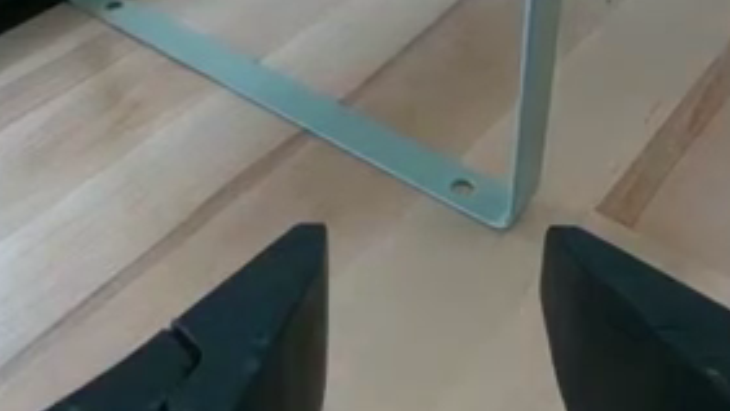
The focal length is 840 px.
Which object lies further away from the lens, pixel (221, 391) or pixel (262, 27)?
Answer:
Pixel (262, 27).
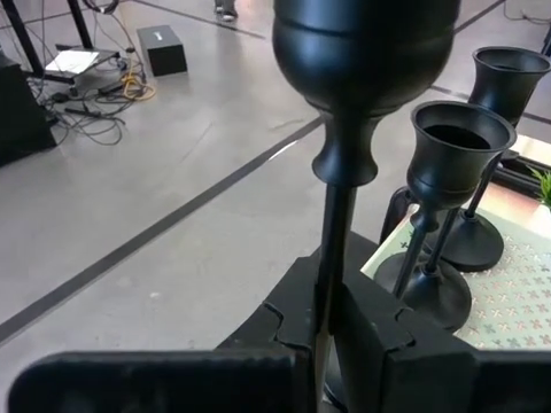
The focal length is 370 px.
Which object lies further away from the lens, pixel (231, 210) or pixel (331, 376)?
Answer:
Pixel (231, 210).
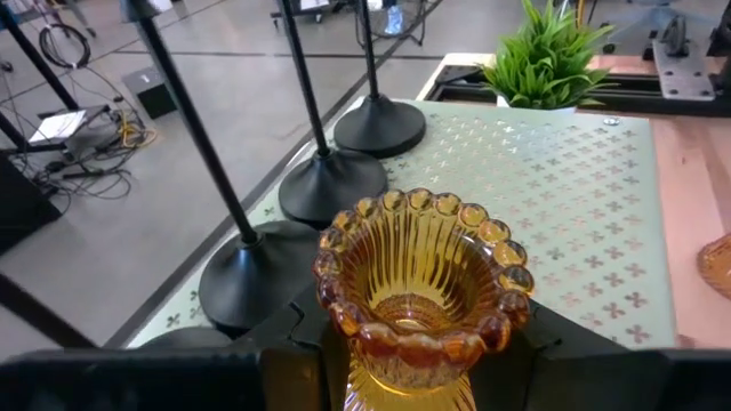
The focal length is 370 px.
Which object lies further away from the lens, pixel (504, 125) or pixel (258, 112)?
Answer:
Pixel (258, 112).
